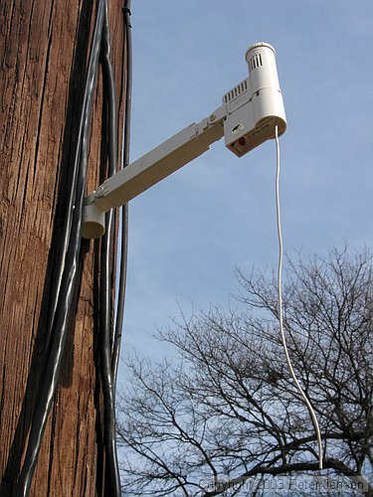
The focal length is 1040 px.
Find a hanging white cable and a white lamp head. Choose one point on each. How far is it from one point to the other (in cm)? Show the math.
Hanging white cable: pixel (280, 307), depth ~ 176.9 cm
White lamp head: pixel (255, 103), depth ~ 188.2 cm
Gap in the image plane ~ 36.3 cm
Depth gap = 188.2 - 176.9 = 11.3 cm
Total distance = sqrt(gap in the image plane**2 + depth gap**2) = sqrt(36.3**2 + 11.3**2) = 38.0 cm
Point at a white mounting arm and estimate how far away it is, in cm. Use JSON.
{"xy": [196, 138], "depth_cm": 194.8}
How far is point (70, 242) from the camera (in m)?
1.907
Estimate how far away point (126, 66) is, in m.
2.399
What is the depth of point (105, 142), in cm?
214.2
